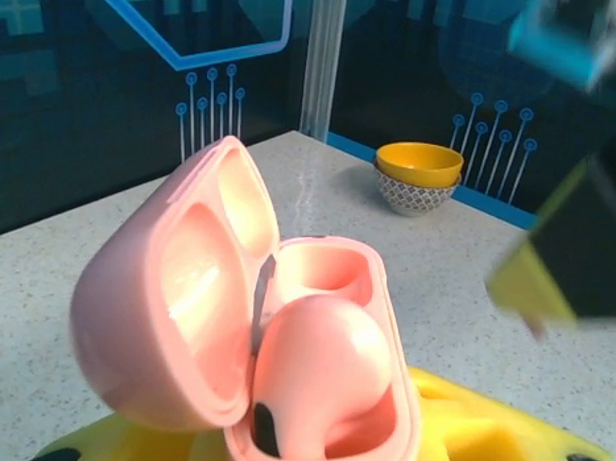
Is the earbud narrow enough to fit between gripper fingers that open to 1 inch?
Yep.
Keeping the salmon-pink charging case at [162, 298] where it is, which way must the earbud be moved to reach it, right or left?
Left.
